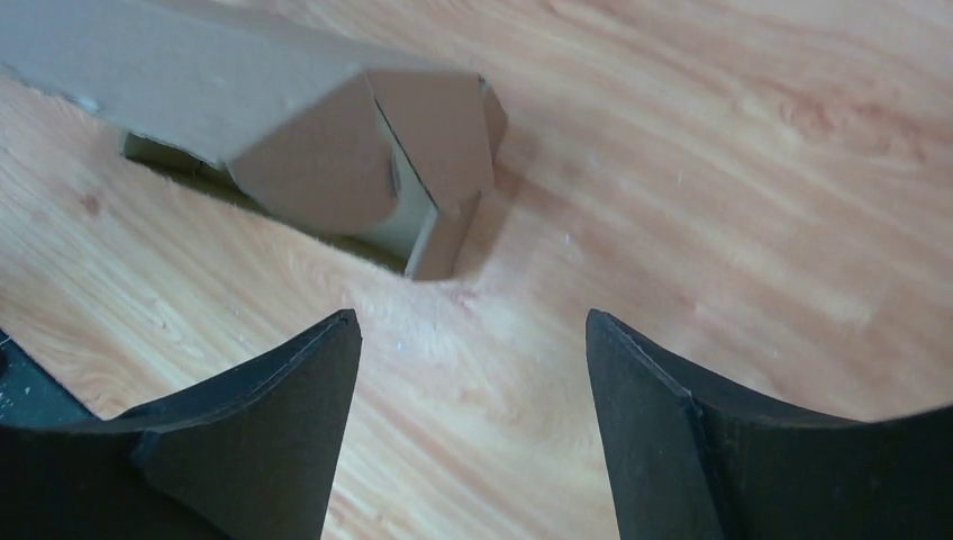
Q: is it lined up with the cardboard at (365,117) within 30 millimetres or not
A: No.
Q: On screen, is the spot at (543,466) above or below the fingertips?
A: Below.
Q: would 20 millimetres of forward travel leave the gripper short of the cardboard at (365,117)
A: Yes.
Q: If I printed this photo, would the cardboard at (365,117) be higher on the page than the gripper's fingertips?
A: Yes.
